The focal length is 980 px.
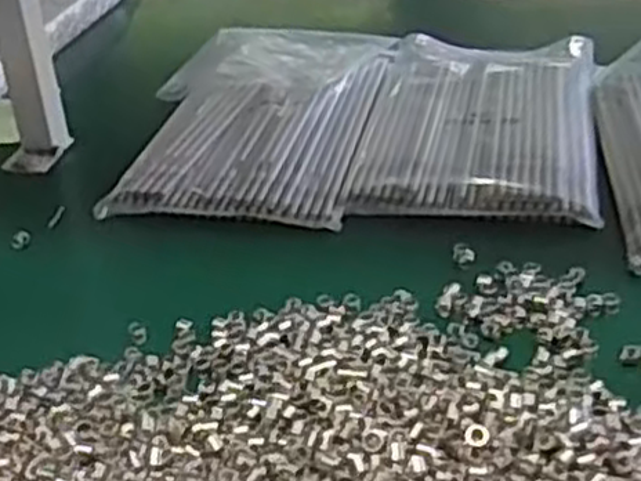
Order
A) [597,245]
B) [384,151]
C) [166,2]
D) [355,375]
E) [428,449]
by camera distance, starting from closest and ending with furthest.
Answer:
[428,449] < [355,375] < [597,245] < [384,151] < [166,2]

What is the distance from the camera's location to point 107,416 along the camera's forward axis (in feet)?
1.726

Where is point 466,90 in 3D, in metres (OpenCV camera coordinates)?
(0.129, -0.133, 0.861)

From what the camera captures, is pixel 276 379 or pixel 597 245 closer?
pixel 276 379

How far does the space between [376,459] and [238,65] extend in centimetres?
52.8

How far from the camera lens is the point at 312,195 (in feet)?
2.387

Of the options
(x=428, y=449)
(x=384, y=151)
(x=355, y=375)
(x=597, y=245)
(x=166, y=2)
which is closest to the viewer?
(x=428, y=449)

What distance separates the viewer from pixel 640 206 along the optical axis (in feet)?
2.219

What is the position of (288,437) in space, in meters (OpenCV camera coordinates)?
(-0.017, 0.102, 0.508)

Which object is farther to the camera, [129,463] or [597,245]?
[597,245]

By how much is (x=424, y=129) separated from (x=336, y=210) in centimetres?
13.4

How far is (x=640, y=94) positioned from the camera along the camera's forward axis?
828mm

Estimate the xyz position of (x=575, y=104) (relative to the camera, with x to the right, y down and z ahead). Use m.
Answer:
(0.217, -0.116, 0.825)

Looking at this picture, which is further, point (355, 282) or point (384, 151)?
point (384, 151)

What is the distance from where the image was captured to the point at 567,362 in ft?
1.805

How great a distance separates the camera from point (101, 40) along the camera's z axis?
44.47 inches

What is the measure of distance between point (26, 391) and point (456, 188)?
13.33 inches

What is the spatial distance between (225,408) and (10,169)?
0.396 m

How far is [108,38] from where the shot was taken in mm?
1134

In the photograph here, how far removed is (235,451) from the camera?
492 millimetres

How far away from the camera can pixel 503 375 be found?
531 mm

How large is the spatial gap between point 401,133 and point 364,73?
0.121m

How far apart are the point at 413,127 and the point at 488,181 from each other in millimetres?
106
